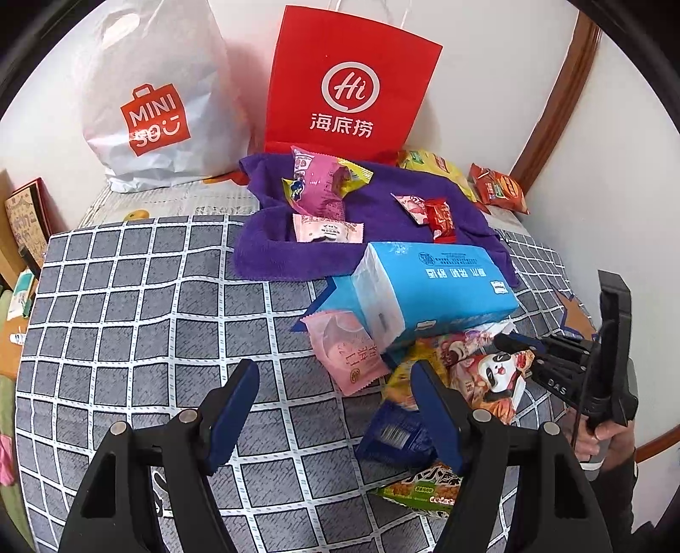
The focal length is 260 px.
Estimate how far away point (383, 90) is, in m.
0.29
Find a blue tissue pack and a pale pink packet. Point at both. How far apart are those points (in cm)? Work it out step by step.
Blue tissue pack: at (414, 290), depth: about 19.8 cm
Pale pink packet: at (343, 346), depth: about 19.8 cm
Gap in the image plane: about 7.0 cm
Depth gap = 19.8 - 19.8 = 0.0 cm
Total distance = sqrt(gap in the image plane^2 + depth gap^2) = sqrt(7.0^2 + 0.0^2) = 7.0 cm
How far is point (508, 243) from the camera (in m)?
0.41
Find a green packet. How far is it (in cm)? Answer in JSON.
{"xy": [430, 492], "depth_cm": 12.2}
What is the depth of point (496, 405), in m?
0.15
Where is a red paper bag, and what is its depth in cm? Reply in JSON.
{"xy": [350, 79], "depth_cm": 27.4}
